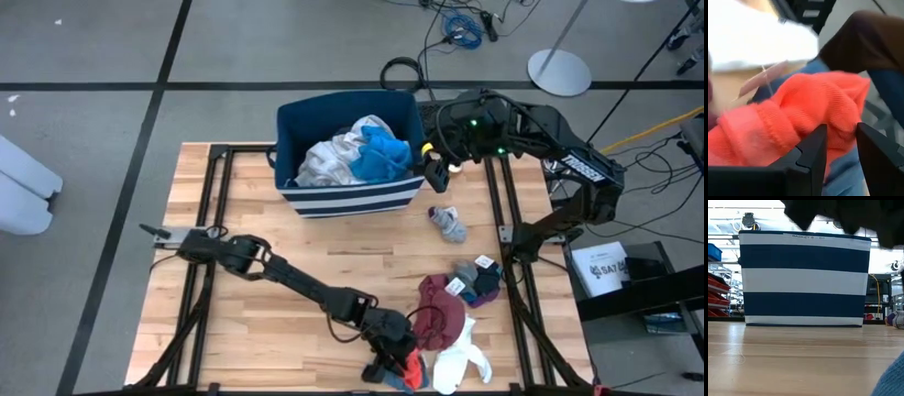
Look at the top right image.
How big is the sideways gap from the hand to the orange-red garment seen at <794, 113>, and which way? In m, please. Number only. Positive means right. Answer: -0.027
